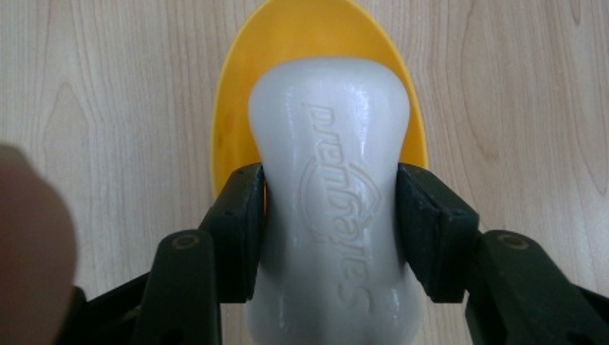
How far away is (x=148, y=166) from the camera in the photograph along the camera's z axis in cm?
16.0

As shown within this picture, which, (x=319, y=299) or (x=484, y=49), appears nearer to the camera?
(x=319, y=299)

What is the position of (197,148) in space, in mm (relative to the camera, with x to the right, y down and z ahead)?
(-55, -12, 162)

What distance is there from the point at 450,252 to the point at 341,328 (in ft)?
0.098

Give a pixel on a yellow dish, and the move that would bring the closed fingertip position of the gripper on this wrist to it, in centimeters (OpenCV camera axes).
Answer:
(316, 36), offset (-0.2, -8.0, 5.8)

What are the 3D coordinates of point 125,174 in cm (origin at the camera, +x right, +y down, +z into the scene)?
(-9.1, 0.1, 15.9)

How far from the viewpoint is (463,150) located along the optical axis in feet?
0.558

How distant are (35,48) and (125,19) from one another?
4.8 centimetres

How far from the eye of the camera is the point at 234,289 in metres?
0.070

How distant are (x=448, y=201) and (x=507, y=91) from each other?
0.468ft

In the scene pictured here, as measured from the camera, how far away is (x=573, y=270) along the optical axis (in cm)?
17.1

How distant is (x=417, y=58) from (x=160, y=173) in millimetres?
151

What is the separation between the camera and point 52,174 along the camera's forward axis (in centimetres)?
15.7

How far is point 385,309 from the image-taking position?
0.240 ft

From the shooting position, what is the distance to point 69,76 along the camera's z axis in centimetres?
16.0

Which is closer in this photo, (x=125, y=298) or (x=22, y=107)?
(x=125, y=298)

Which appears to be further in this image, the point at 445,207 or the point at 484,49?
the point at 484,49

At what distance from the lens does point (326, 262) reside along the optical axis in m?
0.072
